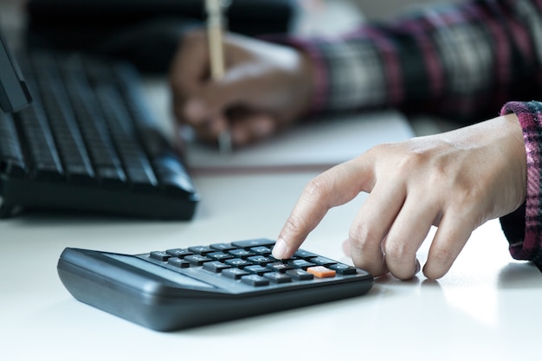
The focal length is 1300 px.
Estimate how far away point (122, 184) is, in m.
0.749
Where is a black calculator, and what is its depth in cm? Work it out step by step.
Pixel: (205, 282)
Edge pixels: (62, 282), (371, 280)
Size in pixels = √((371 − 62)² + (282 − 280)²) = 309 px
Actual size ≈ 14.0 cm
Depth = focal length × actual size ÷ size in pixels = 1300 × 14.0 ÷ 309 = 58.9 cm
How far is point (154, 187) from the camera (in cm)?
75.4
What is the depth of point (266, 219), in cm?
75.8
